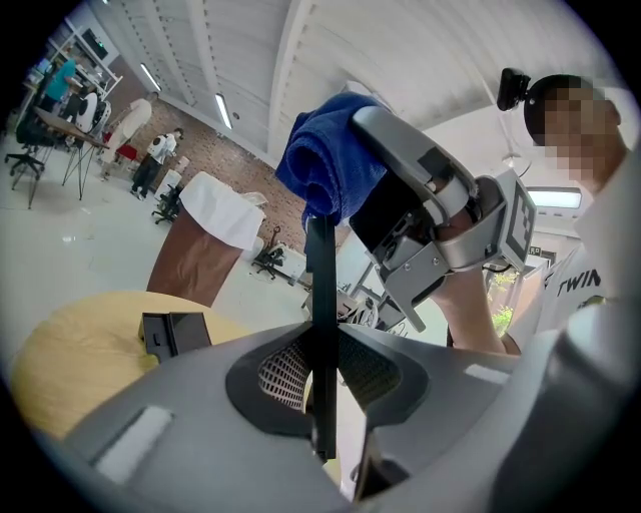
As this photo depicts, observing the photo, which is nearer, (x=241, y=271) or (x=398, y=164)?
(x=398, y=164)

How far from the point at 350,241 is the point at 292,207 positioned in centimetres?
200.4

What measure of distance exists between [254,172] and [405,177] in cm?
449.8

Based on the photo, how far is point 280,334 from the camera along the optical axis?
0.228ft

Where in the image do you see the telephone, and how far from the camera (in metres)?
[321,291], 0.091 metres

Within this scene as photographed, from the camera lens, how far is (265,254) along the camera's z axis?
3.370m

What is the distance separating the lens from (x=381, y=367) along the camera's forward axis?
5.1 centimetres

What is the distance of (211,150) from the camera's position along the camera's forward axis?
121.05 inches

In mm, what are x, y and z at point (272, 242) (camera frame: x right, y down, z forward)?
(-1244, -210, 3666)

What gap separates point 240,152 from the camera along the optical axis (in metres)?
3.405

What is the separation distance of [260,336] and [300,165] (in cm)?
12.6

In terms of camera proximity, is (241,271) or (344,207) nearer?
(344,207)

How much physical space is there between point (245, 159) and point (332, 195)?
466.3 cm

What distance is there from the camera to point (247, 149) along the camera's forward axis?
3454 mm

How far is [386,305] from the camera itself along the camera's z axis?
5.672 feet

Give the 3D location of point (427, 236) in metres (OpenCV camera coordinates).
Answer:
(0.096, -0.013, 0.123)

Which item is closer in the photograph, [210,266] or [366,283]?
[210,266]

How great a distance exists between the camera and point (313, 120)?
0.349ft
